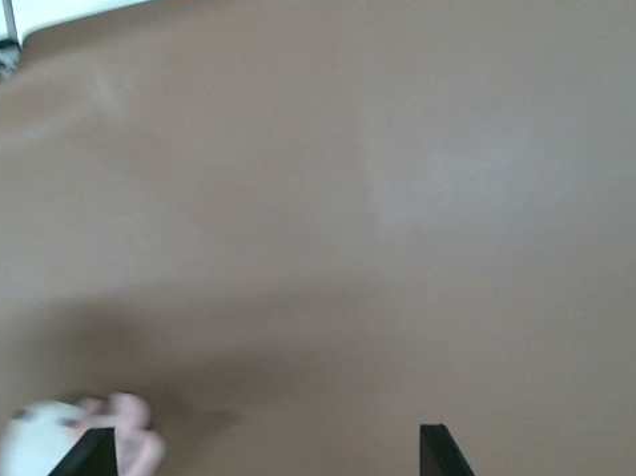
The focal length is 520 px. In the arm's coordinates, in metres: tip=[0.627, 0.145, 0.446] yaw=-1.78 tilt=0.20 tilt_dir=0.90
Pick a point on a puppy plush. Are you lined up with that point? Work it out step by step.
Puppy plush: pixel (36, 442)
Spot straight below the gripper: (358, 287)
Gap right in the image ≈ -0.306 m
Gap up in the image ≈ -0.139 m
Image right, in the arm's axes = (cos(yaw), sin(yaw)) = (cos(-1.78), sin(-1.78)) = (-0.208, -0.978)
Image up, in the arm's axes = (-sin(yaw), cos(yaw)) = (0.978, -0.208)
Move = gap right × image right + gap up × image up = -0.306 × (-0.208, -0.978) + (-0.139) × (0.978, -0.208) = (-0.072, 0.328) m
New position = tip + move = (0.627, 0.145) + (-0.072, 0.328) = (0.555, 0.473) m
Length of the move = √((-0.072)² + 0.328²) = 0.336 m
Lined up (within 0.02 m)? 0.336 ≥ 0.02, so no
